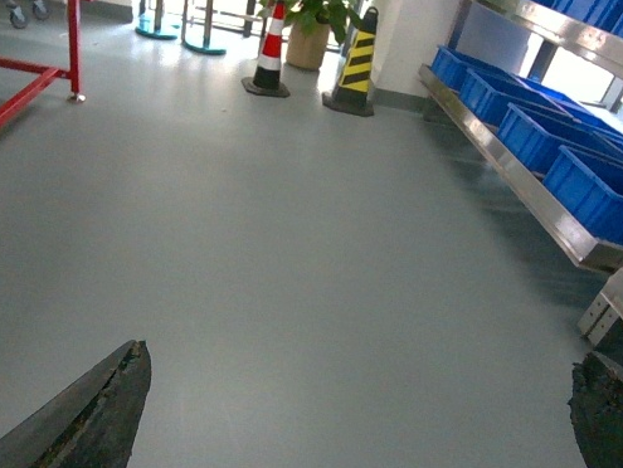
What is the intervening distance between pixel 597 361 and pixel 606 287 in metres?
1.76

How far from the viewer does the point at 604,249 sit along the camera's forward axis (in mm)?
1703

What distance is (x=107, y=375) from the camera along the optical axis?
0.09 meters

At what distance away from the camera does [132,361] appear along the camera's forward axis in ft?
0.31

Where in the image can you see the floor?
(275, 263)

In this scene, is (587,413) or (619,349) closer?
(587,413)

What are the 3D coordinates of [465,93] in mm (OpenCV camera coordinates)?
(849, -778, 2768)

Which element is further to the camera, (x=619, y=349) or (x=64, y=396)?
(x=619, y=349)

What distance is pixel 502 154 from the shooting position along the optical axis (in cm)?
228.1

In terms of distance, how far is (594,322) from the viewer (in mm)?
1838

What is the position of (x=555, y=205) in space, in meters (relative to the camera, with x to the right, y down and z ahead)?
(0.918, -0.107, 1.891)

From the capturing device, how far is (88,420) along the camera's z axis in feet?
0.27

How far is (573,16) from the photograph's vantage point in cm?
196.6

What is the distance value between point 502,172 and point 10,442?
7.775ft

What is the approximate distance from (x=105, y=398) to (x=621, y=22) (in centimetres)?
209.6

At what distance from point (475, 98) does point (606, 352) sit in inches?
56.13

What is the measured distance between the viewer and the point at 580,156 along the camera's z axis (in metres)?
2.00
